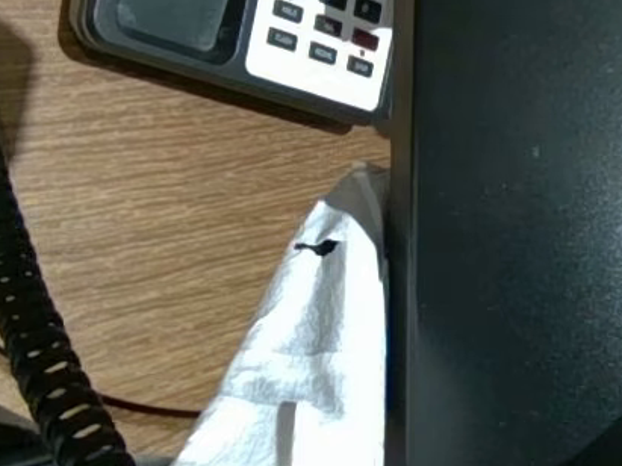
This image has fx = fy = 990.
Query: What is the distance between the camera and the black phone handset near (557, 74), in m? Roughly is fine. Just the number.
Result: 0.10
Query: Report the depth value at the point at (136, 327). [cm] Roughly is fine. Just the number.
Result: 44
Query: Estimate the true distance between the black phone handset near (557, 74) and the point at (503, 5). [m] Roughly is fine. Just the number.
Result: 0.01
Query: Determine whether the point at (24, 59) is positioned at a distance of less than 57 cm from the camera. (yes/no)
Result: yes
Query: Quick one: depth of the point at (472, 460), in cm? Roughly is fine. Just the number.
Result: 9
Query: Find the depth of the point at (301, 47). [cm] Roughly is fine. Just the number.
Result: 44
